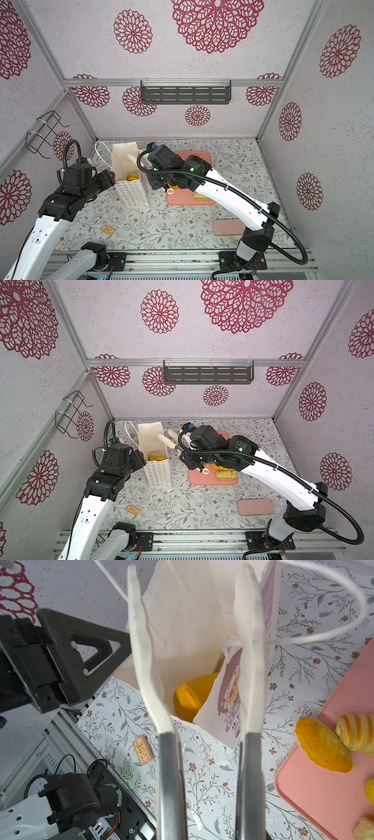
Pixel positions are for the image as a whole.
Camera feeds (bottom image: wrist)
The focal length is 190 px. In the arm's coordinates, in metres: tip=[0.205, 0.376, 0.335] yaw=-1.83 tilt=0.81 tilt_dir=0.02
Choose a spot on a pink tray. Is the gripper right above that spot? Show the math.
Pink tray: pixel (354, 676)
Going straight down, the gripper lands at: (210, 832)
Offset right in the picture ≈ 0.218 m
Offset up in the picture ≈ 0.218 m
Picture right, in the arm's axes = (cos(yaw), sin(yaw)) = (cos(-1.83), sin(-1.83)) = (-0.256, -0.967)
Picture up, in the arm's axes = (-sin(yaw), cos(yaw)) = (0.967, -0.256)
Move = offset right × picture right + offset up × picture up = 0.218 × (-0.256, -0.967) + 0.218 × (0.967, -0.256) = (0.155, -0.267) m
New position = tip + move = (0.205, 0.376) + (0.155, -0.267) = (0.360, 0.109) m
Distance to move = √(0.155² + (-0.267)²) = 0.309 m
Lined up (within 0.02 m)? 0.309 ≥ 0.02, so no
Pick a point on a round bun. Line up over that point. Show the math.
Round bun: pixel (323, 744)
Going straight down, the gripper lands at: (210, 832)
Offset right in the picture ≈ 0.127 m
Offset up in the picture ≈ 0.083 m
Picture right, in the arm's axes = (cos(yaw), sin(yaw)) = (cos(-1.83), sin(-1.83)) = (-0.256, -0.967)
Picture up, in the arm's axes = (-sin(yaw), cos(yaw)) = (0.967, -0.256)
Move = offset right × picture right + offset up × picture up = 0.127 × (-0.256, -0.967) + 0.083 × (0.967, -0.256) = (0.048, -0.144) m
New position = tip + move = (0.205, 0.376) + (0.048, -0.144) = (0.253, 0.232) m
Distance to move = √(0.048² + (-0.144)²) = 0.152 m
Lined up to begin with (within 0.02 m)? 0.152 ≥ 0.02, so no
